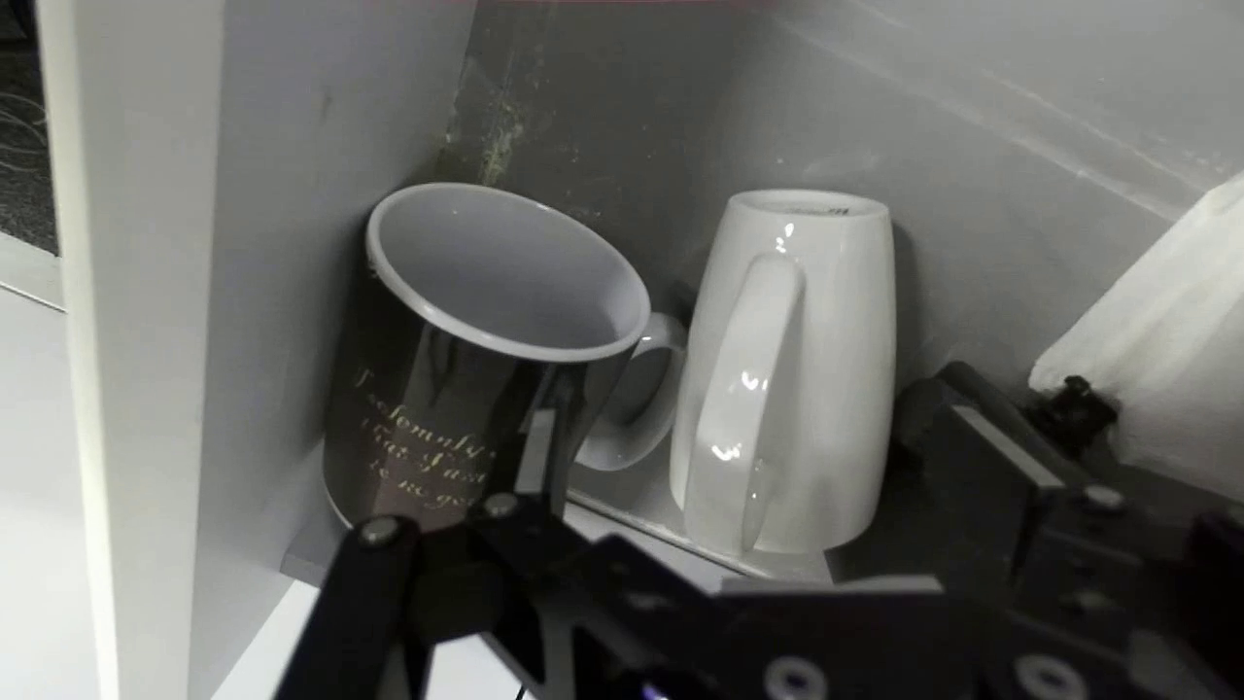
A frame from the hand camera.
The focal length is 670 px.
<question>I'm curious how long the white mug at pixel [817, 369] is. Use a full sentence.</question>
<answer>Tip to tip, the white mug at pixel [817, 369] measures about 0.113 m.</answer>
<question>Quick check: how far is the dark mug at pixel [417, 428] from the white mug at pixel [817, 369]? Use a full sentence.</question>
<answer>The Euclidean distance from the dark mug at pixel [417, 428] to the white mug at pixel [817, 369] measures 0.114 m.</answer>
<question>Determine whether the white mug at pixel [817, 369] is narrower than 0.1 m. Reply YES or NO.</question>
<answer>YES</answer>
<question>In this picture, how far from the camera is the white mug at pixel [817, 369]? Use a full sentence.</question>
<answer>Along the camera's viewing axis, the white mug at pixel [817, 369] is 0.186 m out.</answer>
